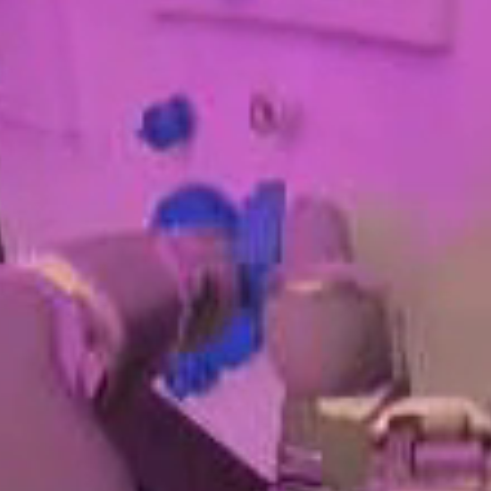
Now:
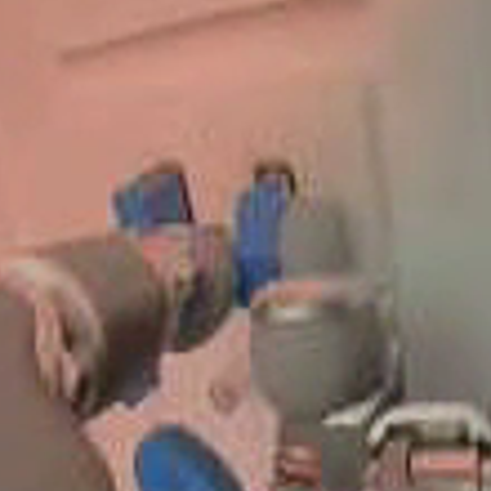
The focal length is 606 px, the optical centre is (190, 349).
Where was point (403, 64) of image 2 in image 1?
out of view
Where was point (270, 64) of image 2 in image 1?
out of view
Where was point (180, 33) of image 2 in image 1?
out of view
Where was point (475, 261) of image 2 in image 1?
out of view
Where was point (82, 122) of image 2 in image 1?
out of view
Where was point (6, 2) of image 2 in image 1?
out of view
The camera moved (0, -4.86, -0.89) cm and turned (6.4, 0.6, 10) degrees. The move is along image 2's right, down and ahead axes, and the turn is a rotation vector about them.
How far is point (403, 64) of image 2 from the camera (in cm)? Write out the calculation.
Same point in image 1: out of view, so can't triangulate
Depth ≈ 11.6 cm
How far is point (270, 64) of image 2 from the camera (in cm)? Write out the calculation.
Same point in image 1: out of view, so can't triangulate
Depth ≈ 13.7 cm
